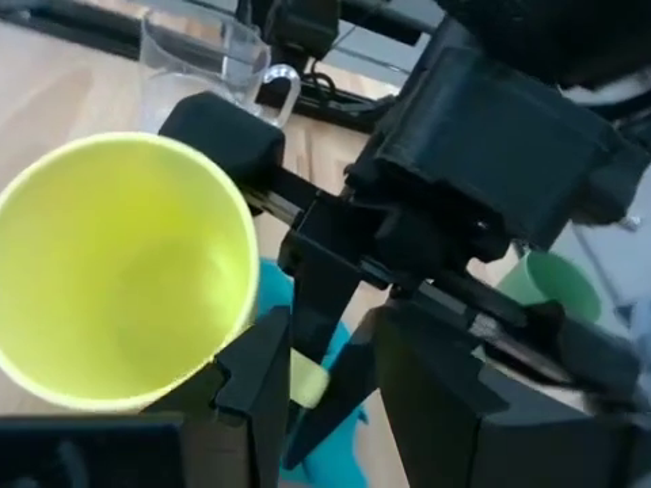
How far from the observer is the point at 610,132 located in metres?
0.11

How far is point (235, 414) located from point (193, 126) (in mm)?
119

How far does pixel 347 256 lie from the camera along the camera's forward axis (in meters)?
0.15

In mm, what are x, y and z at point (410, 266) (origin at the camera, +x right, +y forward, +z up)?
(29, 156, -8)

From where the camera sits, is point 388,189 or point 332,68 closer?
point 388,189

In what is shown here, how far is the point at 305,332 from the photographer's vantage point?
0.15 meters

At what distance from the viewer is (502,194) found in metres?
0.11

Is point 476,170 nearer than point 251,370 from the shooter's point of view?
No

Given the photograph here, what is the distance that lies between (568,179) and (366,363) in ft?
0.28

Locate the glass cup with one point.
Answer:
(202,61)

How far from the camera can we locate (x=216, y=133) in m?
0.15

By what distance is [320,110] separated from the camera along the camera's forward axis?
2.136 feet

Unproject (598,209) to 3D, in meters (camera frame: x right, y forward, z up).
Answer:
(0.067, 0.113, 0.009)

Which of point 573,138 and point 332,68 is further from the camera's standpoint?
point 332,68

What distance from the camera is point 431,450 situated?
73 millimetres

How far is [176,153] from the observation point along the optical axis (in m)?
0.12

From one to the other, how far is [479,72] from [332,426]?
0.394 feet

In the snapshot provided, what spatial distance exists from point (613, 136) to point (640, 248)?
304.1cm
